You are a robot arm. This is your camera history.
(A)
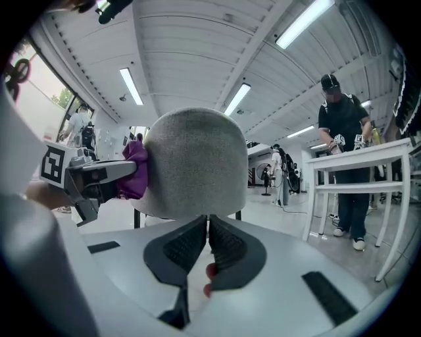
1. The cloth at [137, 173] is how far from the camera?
17.3 centimetres.
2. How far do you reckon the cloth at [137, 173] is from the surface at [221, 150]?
19.1 centimetres.
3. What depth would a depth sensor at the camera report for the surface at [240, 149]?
26.8 centimetres.
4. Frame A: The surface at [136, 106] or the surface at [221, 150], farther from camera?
The surface at [136, 106].
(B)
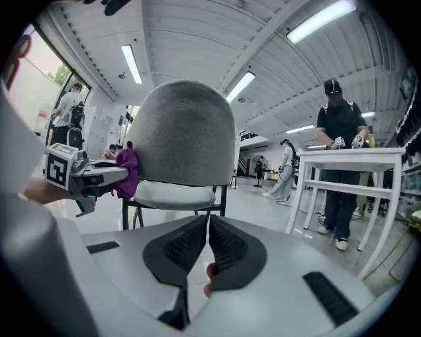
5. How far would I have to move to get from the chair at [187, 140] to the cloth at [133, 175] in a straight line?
16.1 centimetres.
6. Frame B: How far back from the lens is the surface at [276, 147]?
540.0 centimetres.
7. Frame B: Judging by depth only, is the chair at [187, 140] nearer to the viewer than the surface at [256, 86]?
Yep.
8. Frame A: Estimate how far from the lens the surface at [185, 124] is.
20.8 centimetres.
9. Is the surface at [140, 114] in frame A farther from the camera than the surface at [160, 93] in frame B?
Yep.
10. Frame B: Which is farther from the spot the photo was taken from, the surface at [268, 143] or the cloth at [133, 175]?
The surface at [268, 143].
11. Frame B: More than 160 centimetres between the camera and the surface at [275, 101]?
Yep.
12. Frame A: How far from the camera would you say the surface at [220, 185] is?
24.5 centimetres.
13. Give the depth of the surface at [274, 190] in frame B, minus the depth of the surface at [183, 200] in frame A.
221.1 centimetres.
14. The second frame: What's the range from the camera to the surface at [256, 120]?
378.5 centimetres.
